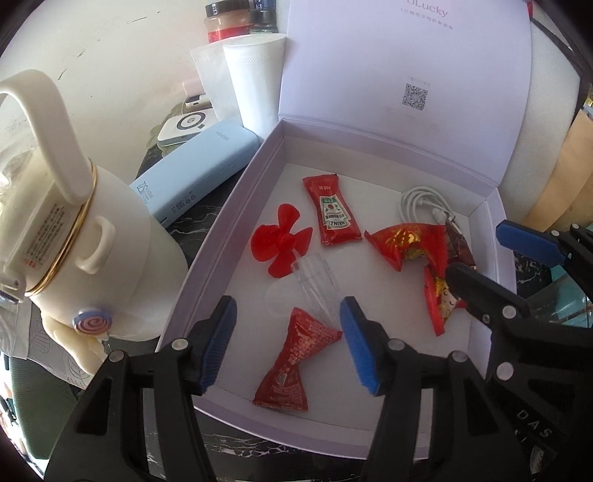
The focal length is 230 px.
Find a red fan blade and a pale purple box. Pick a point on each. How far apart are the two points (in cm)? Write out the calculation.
Red fan blade: at (280, 243), depth ≈ 15.9 cm
Pale purple box: at (237, 196), depth ≈ 15.3 cm
Gap in the image plane ≈ 4.4 cm
Depth gap = 15.9 - 15.3 = 0.6 cm
Distance = √(gap in the image plane² + depth gap²) = √(4.4² + 0.6²) = 4.4 cm
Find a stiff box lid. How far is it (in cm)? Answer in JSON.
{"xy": [407, 82], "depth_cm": 13.0}
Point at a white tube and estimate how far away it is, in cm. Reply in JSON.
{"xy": [255, 82], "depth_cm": 16.4}
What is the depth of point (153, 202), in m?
0.184
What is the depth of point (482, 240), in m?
0.161
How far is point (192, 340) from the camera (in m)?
0.079
